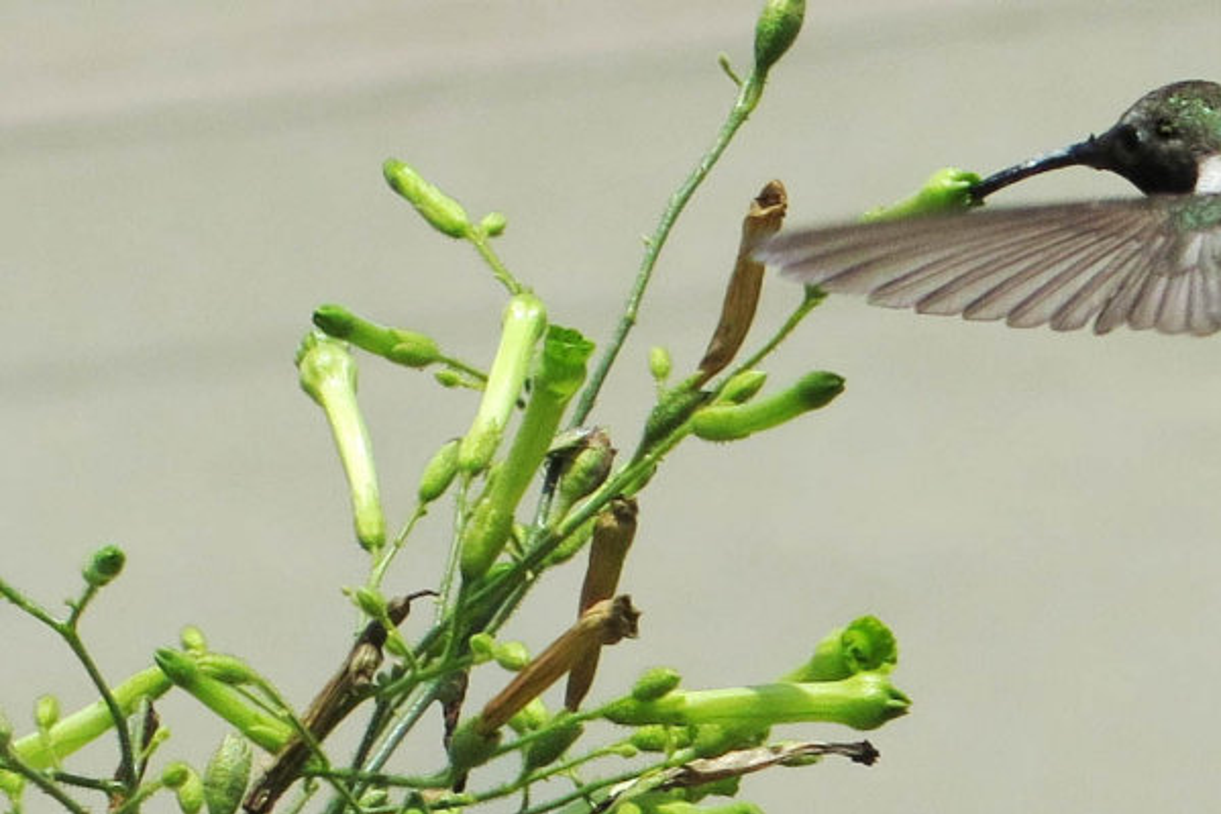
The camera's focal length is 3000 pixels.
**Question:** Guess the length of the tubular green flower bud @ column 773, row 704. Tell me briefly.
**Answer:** Best guess, 34 mm.

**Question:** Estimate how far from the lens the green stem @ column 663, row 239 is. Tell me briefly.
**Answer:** 340 mm.

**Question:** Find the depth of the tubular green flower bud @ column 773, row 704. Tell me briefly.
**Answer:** 342 mm.

